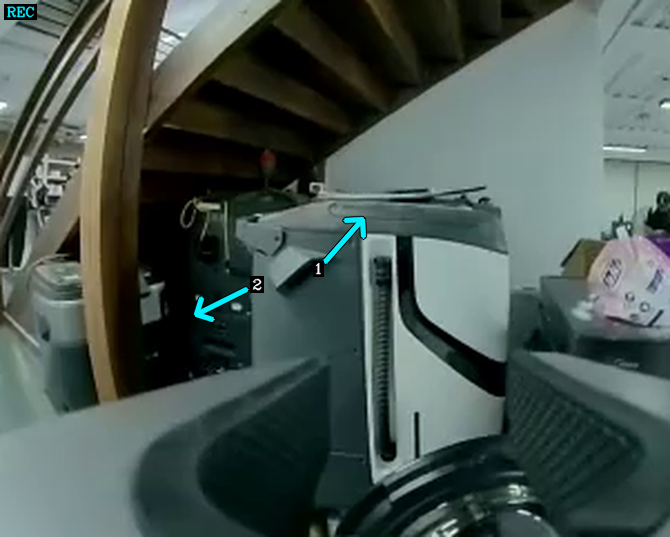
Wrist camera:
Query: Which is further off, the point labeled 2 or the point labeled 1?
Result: The point labeled 2
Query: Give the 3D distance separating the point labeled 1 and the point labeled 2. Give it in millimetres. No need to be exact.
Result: Roughly 1261mm
